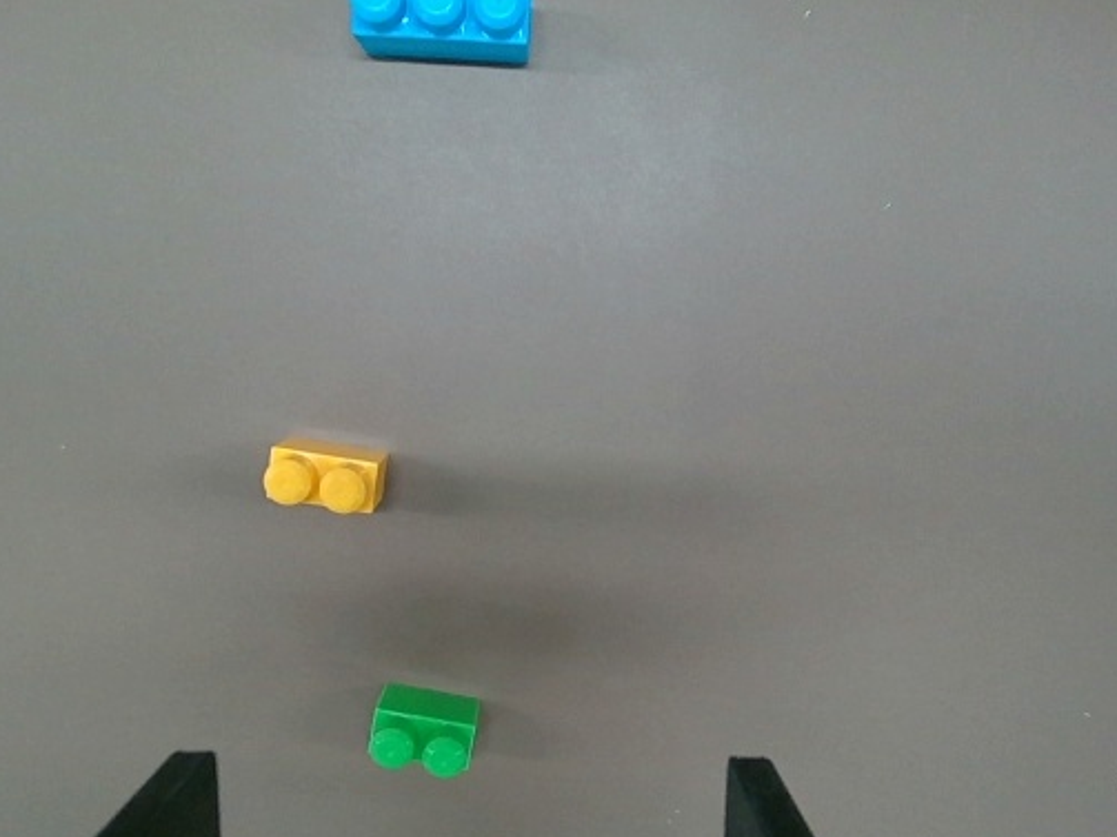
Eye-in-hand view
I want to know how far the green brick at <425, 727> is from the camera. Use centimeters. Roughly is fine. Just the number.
53

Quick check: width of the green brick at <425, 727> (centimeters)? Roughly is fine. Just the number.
6

